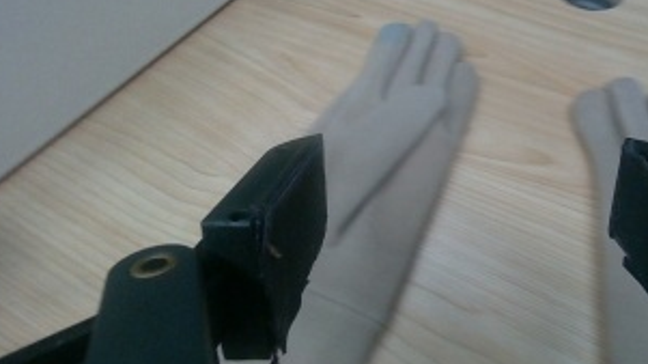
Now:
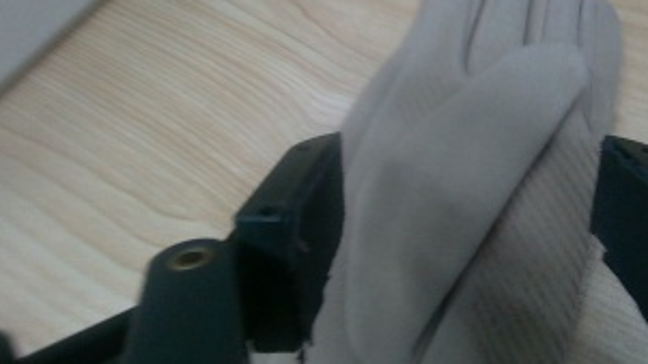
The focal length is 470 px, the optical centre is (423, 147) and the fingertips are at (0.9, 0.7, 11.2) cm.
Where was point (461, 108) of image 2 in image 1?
[376, 116]
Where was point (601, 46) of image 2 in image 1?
[462, 89]
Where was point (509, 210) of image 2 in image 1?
[397, 167]
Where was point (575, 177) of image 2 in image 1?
[436, 157]
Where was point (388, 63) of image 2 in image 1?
[340, 95]
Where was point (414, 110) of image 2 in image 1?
[351, 119]
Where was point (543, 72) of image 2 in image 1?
[422, 98]
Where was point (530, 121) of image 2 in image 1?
[411, 124]
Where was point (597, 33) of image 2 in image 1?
[461, 82]
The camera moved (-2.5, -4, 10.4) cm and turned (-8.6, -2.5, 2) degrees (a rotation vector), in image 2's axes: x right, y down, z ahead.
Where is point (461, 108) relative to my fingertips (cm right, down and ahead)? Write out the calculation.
Match in image 1: (376, 116)
Lens distortion: small
Without the rotation = (376, 116) rotated by (8.6, 2.5, -2) degrees = (394, 45)
Disparity in x = 394 - 461 = -67 px
Pixels from centre = 394 - 423 = -29 px
Depth = (focal length * move right - pixels from centre * move ahead) / disparity = (470 * (-2.5) - (-29) * 10.4) / (-67) = (-1175 - (-301.6)) / (-67) = -873.4 / (-67) = 13.0 cm
Right of the camera = (x - centre x) * depth / focal length = (461 - 423) * 13.0 / 470 = 1.1 cm
Down from the camera = (y - centre y) * depth / focal length = (108 - 147) * 13.0 / 470 = -1.1 cm
From the fingertips = (right, down, depth) - fingertips = (1.1, -1.1, 13.0) - (0.9, 0.7, 11.2) = (0.2, -1.8, 1.8) cm
Is that point where the fingertips would close? no
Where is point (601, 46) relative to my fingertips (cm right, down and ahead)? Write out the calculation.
Match in image 1: (462, 89)
Lens distortion: small
Without the rotation = (462, 89) rotated by (8.6, 2.5, -2) degrees = (481, 13)
Disparity in x = 481 - 601 = -120 px
Pixels from centre = 481 - 423 = 58 px
Depth = (focal length * move right - pixels from centre * move ahead) / disparity = (470 * (-2.5) - 58 * 10.4) / (-120) = (-1175 - 603.2) / (-120) = -1778.2 / (-120) = 14.8 cm
Right of the camera = (x - centre x) * depth / focal length = (601 - 423) * 14.8 / 470 = 5.6 cm
Down from the camera = (y - centre y) * depth / focal length = (46 - 147) * 14.8 / 470 = -3.2 cm
From the fingertips = (right, down, depth) - fingertips = (5.6, -3.2, 14.8) - (0.9, 0.7, 11.2) = (4.7, -3.9, 3.6) cm
Is that point where the fingertips would close? no
